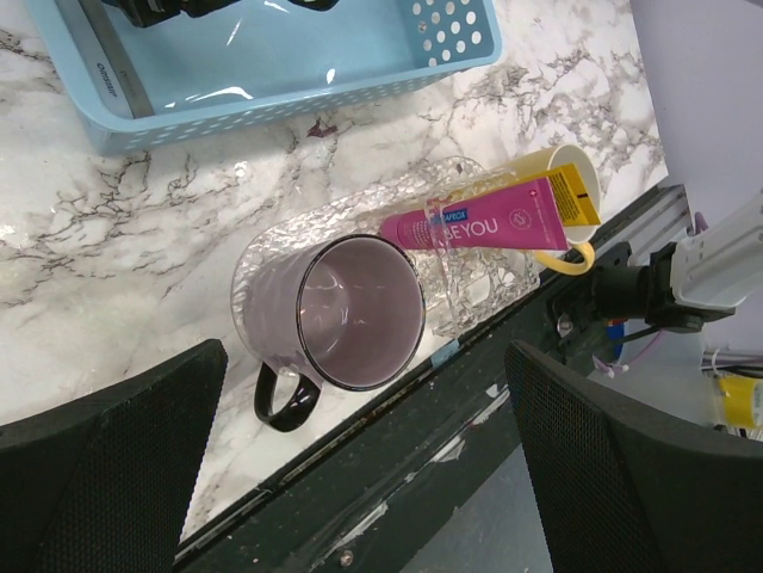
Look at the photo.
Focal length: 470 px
1. How far away is the pink toothpaste from the hand's fingertips?
0.170 m.
2. What distance is the pale yellow mug at pixel (x=568, y=149) from the camera at?
0.374 m.
3. Give me the fingertip distance to the purple mug at pixel (x=335, y=309).
0.195 m.
4. The pale yellow mug at pixel (x=568, y=149) on the left side of the tool? Write 1 for yes and 0 for no.
0
